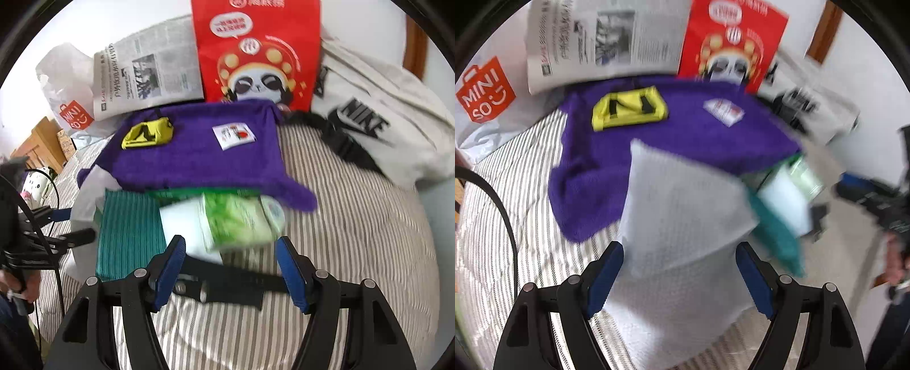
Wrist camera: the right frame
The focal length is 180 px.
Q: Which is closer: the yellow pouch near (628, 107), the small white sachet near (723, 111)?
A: the yellow pouch
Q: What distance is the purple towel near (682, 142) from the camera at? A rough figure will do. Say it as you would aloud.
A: twenty-three centimetres
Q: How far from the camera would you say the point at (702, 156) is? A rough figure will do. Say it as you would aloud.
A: seventeen centimetres
